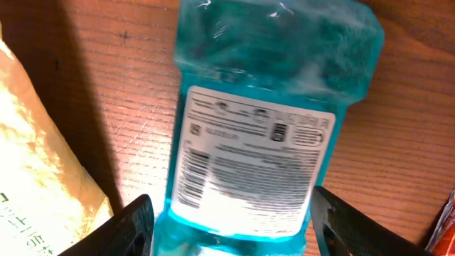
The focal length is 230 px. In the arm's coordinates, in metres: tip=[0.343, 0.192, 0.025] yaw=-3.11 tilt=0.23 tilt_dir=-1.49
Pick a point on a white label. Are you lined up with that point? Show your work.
White label: pixel (252, 149)
Where the gripper would land: (224, 211)
Offset right in the picture ≈ 0.010 m
Offset up in the picture ≈ 0.029 m
Picture right, in the arm's axes = (cos(yaw), sin(yaw)) = (cos(-3.11), sin(-3.11)) = (-1.000, -0.032)
Picture up, in the arm's axes = (-sin(yaw), cos(yaw)) = (0.032, -1.000)
Move = offset right × picture right + offset up × picture up = 0.010 × (-1.000, -0.032) + 0.029 × (0.032, -1.000) = (-0.009, -0.029) m
Target = tip + move = (0.343, 0.192) + (-0.009, -0.029) = (0.334, 0.163) m
Distance to move = √((-0.009)² + (-0.029)²) = 0.030 m
Lined up (within 0.02 m)? 0.030 ≥ 0.02, so no
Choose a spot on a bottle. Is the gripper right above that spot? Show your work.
Bottle: pixel (277, 57)
Where the gripper would land: (224, 211)
Offset right in the picture ≈ 0.018 m
Offset up in the picture ≈ 0.060 m
Picture right, in the arm's axes = (cos(yaw), sin(yaw)) = (cos(-3.11), sin(-3.11)) = (-1.000, -0.032)
Picture up, in the arm's axes = (-sin(yaw), cos(yaw)) = (0.032, -1.000)
Move = offset right × picture right + offset up × picture up = 0.018 × (-1.000, -0.032) + 0.060 × (0.032, -1.000) = (-0.016, -0.061) m
Target = tip + move = (0.343, 0.192) + (-0.016, -0.061) = (0.327, 0.131) m
Distance to move = √((-0.016)² + (-0.061)²) = 0.063 m
Lined up (within 0.02 m)? 0.063 ≥ 0.02, so no
